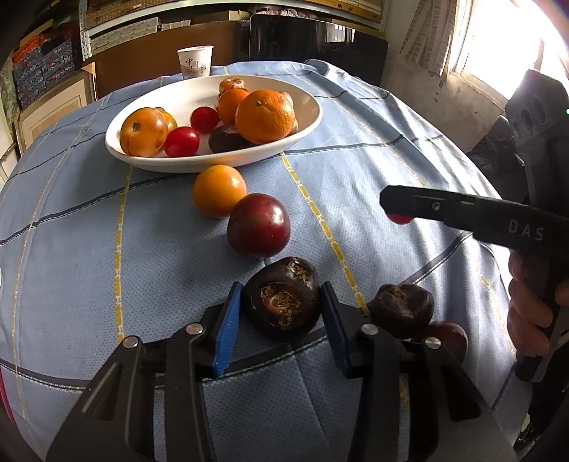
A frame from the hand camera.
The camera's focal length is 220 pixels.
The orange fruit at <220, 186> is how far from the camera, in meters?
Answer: About 0.135 meters.
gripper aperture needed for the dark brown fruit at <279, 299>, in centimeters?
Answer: It's about 4.2 centimeters across.
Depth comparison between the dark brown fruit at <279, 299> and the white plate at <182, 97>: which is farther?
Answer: The white plate is deeper.
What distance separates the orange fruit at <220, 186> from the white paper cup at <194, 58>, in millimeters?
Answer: ~363 millimeters
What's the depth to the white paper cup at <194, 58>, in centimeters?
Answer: Roughly 29.0 centimeters from the viewpoint.
